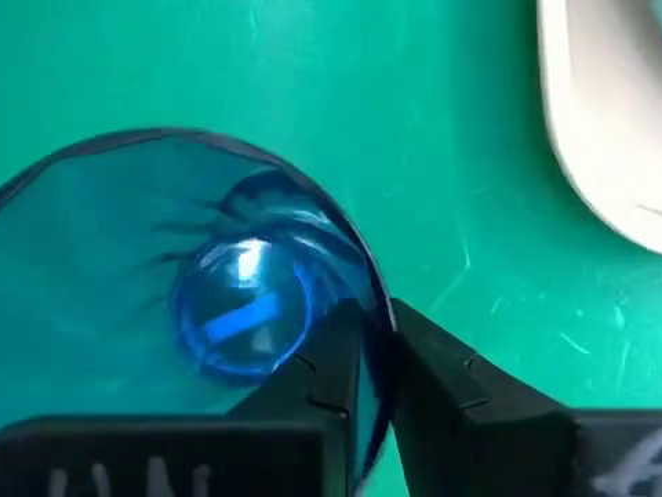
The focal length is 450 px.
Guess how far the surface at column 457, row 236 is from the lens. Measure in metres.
It's about 0.201 m away.
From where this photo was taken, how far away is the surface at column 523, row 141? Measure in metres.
The surface at column 523, row 141 sits about 0.204 m away.
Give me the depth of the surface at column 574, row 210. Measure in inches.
7.9 in.
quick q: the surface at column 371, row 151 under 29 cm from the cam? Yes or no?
yes
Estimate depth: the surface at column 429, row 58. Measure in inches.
Around 8.1 in.
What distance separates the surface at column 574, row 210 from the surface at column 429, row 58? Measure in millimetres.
Roughly 96 mm.
